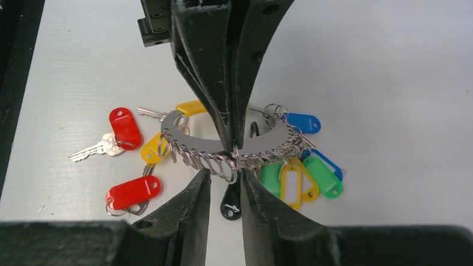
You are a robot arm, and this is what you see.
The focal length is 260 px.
(1) Can you confirm whether the silver key @ column 106, row 146 is to the right of the gripper? Write 1 for yes and 0 for no.
Solution: 0
(2) Which side is the blue tag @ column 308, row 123 on compared to the red-tagged key @ column 122, row 120 in the image, right or left?
Solution: right
